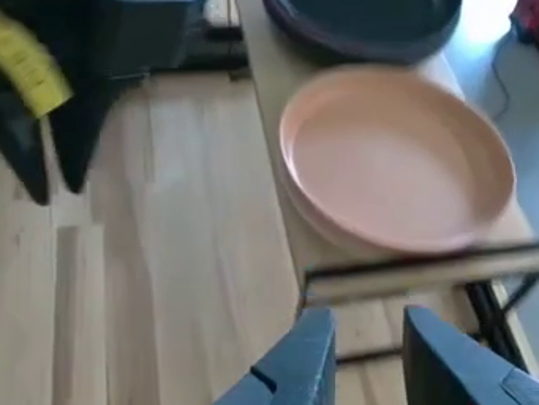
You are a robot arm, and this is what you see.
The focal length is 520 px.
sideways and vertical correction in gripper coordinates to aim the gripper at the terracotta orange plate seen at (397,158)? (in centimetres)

right 5.1 / down 3.4

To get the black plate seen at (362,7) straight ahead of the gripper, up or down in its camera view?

up

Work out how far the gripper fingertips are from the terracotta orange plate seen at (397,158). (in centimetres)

34.5

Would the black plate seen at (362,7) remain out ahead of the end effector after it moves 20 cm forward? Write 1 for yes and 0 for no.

1

